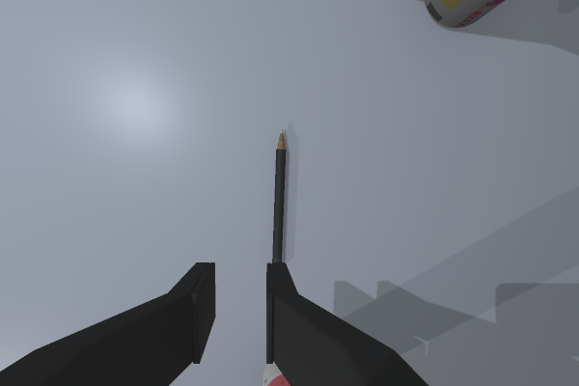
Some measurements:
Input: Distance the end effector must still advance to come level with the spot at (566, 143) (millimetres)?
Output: 122
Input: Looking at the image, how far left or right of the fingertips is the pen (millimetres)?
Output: 21 right
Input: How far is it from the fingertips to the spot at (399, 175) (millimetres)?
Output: 179
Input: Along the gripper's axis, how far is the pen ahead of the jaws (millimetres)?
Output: 116
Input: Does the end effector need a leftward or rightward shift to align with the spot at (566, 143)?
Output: right
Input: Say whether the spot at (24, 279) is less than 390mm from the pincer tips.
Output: yes
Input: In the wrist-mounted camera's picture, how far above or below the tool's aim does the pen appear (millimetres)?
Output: 25 up
